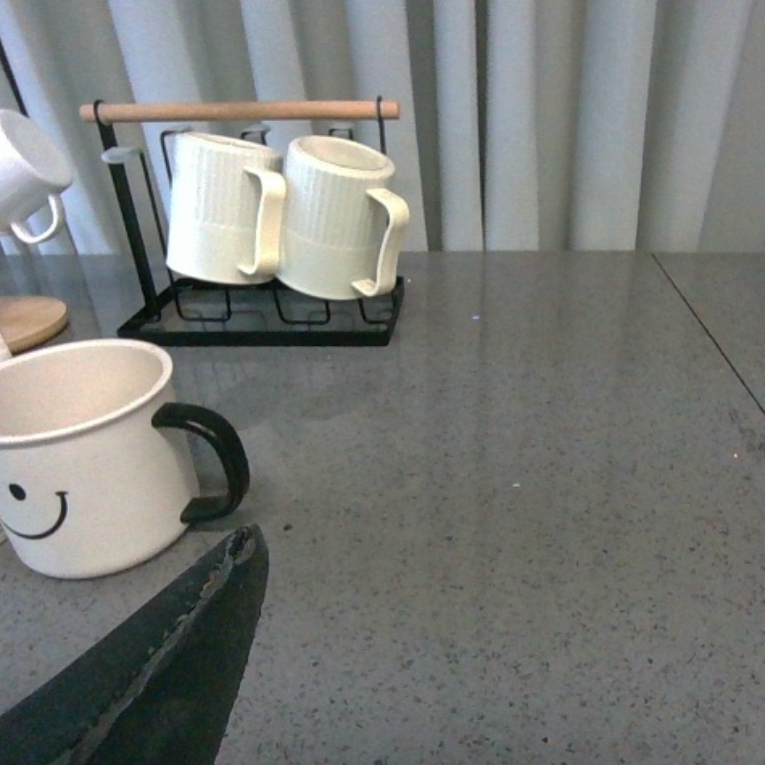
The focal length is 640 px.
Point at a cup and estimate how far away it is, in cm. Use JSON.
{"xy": [70, 435], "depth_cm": 26.4}
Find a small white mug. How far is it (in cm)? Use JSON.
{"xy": [226, 186], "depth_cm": 45.7}
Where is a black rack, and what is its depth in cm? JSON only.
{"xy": [190, 313], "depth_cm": 59.4}
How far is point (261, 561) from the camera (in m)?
0.100
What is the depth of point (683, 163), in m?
0.706
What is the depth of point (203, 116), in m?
0.508
